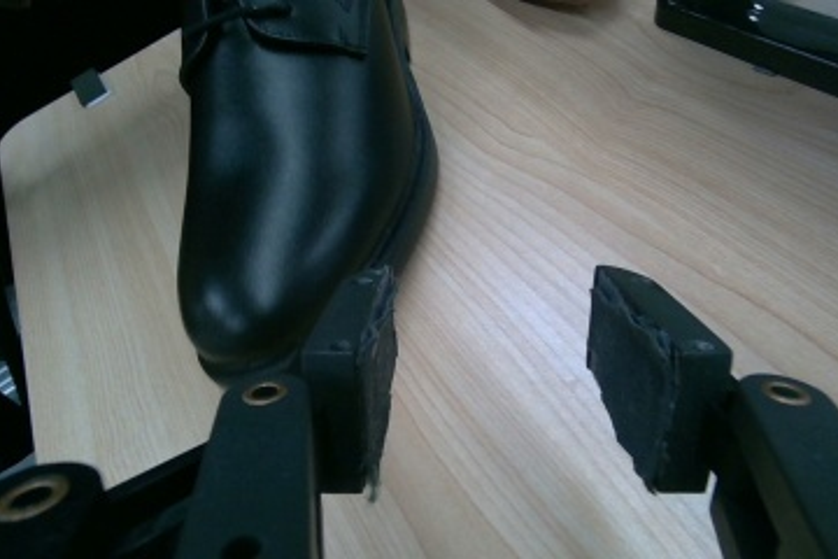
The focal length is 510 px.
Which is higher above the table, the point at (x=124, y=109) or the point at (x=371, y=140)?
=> The point at (x=371, y=140) is higher.
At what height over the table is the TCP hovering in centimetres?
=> The tips are 7.2 cm up.
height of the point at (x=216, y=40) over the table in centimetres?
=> Its height is 7.4 cm.
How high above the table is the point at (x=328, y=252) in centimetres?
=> It's 3.4 cm up.
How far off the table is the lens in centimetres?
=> The camera is at 16.9 cm.
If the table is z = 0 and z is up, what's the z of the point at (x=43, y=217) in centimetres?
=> It's 0.0 cm up.
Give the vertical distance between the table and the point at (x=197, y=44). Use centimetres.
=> It's 7.4 cm up.
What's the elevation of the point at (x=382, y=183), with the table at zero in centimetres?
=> Its height is 3.2 cm.
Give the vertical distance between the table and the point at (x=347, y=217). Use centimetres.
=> It's 3.5 cm up.
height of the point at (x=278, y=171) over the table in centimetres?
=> Its height is 5.1 cm.
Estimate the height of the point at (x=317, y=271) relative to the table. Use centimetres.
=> Its height is 3.3 cm.
